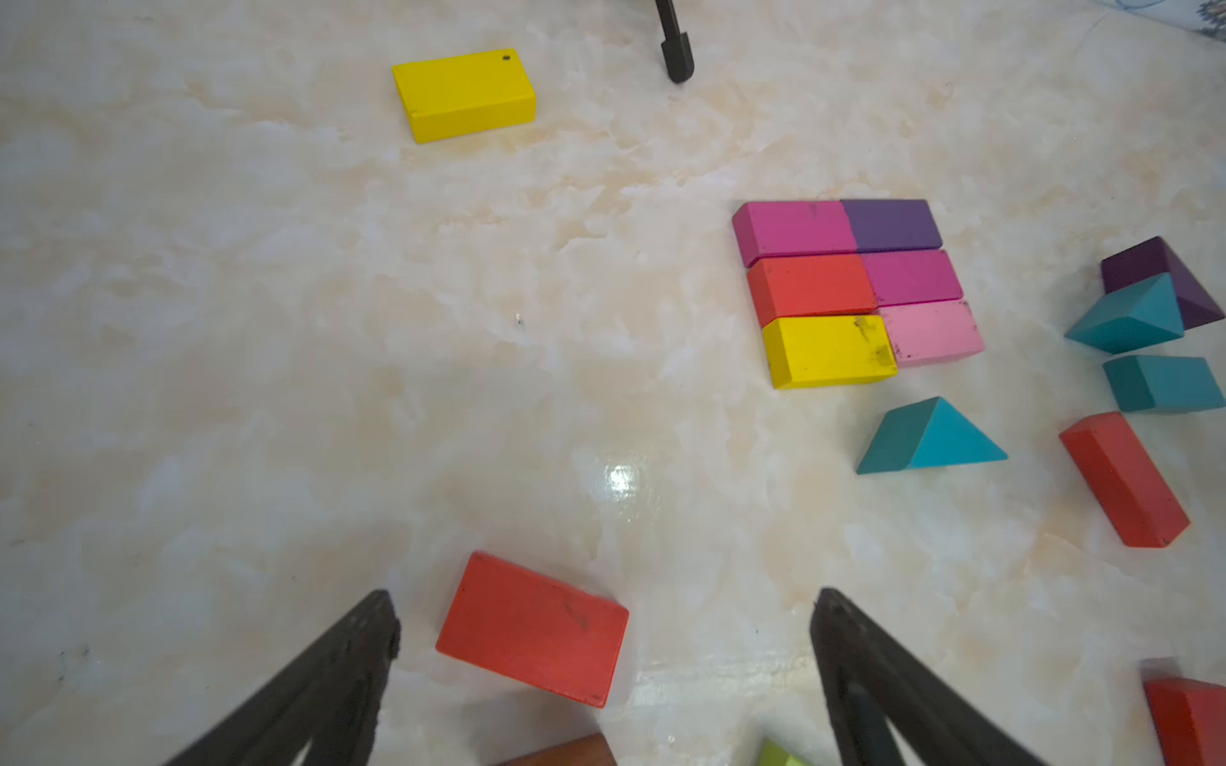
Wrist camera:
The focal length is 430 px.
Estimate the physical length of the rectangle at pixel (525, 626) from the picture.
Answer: Approx. 59 millimetres.
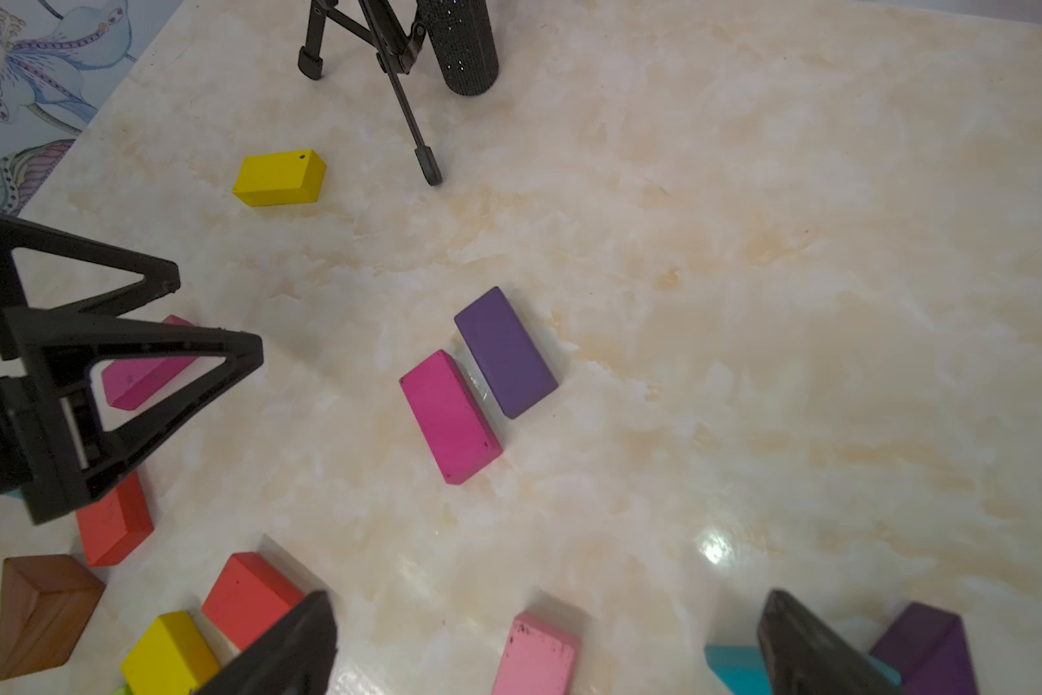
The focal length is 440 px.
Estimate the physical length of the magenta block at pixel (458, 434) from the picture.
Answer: Approx. 62 millimetres.
